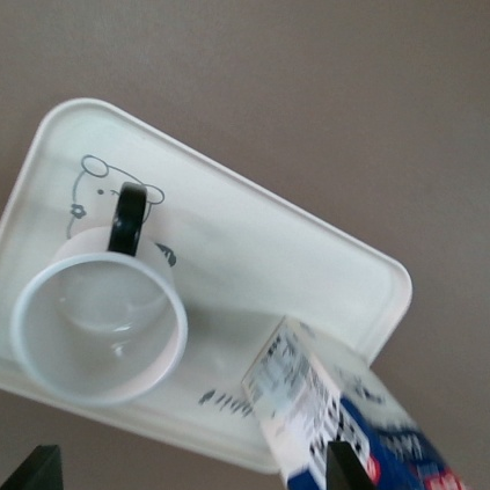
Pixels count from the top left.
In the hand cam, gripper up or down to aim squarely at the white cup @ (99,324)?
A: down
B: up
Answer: B: up
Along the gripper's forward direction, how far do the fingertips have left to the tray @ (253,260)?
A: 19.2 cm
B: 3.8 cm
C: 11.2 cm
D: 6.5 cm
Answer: A: 19.2 cm
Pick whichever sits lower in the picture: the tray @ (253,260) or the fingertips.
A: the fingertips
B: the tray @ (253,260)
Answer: A: the fingertips
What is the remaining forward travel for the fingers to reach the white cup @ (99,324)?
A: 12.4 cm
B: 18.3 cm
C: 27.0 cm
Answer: B: 18.3 cm
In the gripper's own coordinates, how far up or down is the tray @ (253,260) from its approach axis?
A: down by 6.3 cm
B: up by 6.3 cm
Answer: B: up by 6.3 cm
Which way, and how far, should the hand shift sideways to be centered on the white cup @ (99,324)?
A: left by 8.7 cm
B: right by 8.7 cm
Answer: A: left by 8.7 cm
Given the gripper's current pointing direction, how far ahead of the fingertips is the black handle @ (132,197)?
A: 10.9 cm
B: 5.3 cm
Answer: A: 10.9 cm
